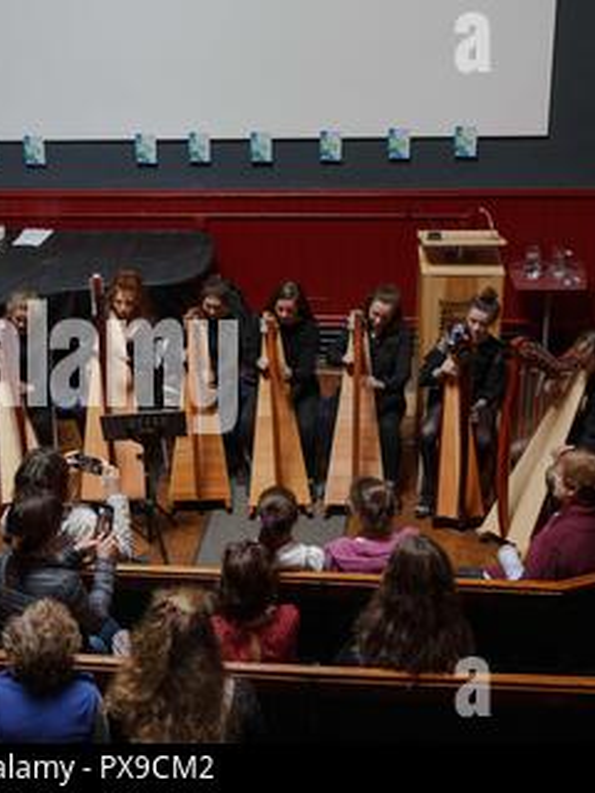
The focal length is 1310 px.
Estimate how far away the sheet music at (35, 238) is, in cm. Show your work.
Opposite edges: (12, 243), (54, 230)
Actual size ≈ 26.4 cm
Size in the image = √((54 − 12)² + (243 − 230)²) = 44 px
Distance from the camera = focal length × actual size ÷ size in the image = 1310 × 26.4 ÷ 44 = 786.0 cm
